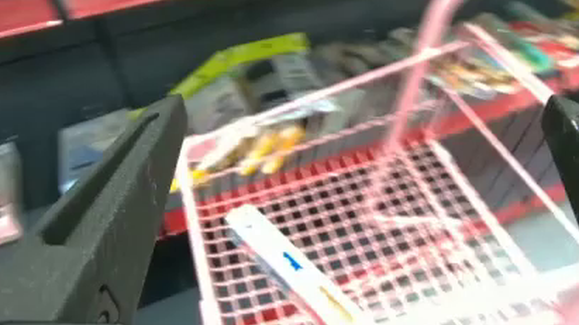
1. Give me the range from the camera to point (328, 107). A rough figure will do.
78 centimetres
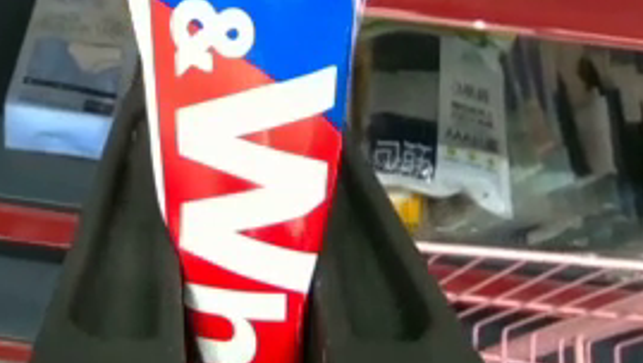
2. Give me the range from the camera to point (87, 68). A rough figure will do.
72 centimetres
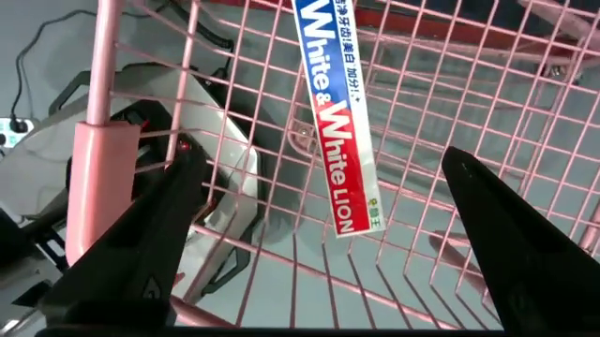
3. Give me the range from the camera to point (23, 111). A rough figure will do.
98 centimetres
